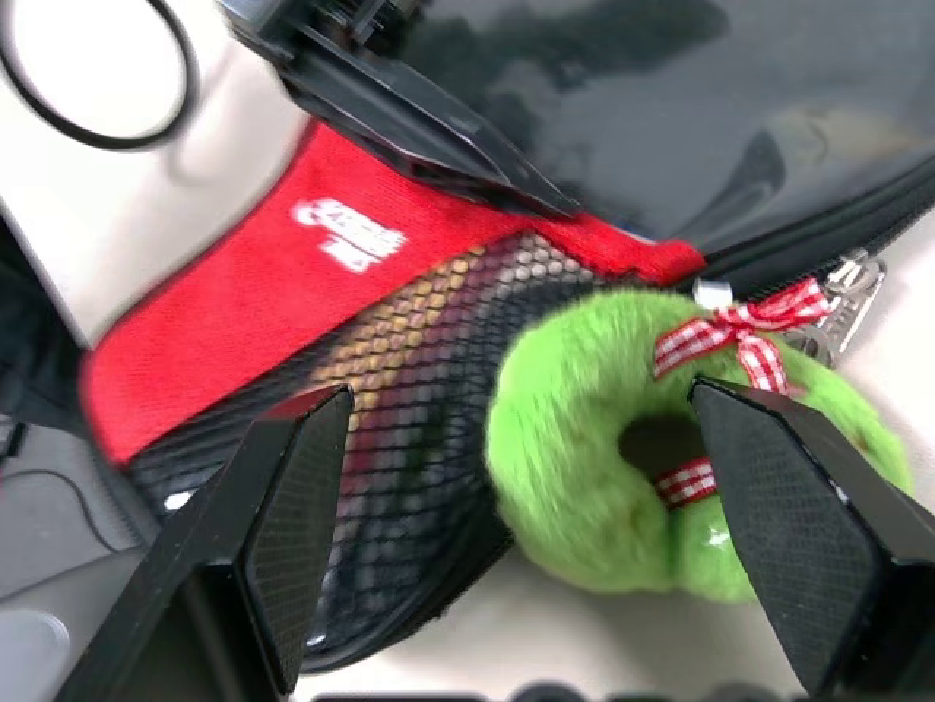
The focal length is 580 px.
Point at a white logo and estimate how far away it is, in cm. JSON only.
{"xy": [358, 242], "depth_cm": 14.8}
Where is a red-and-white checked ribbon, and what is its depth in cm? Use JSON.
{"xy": [799, 306], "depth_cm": 10.9}
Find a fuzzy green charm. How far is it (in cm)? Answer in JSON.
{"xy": [586, 512], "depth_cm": 10.1}
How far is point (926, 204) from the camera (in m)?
0.12
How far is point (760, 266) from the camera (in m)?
0.13
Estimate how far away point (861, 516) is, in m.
0.06
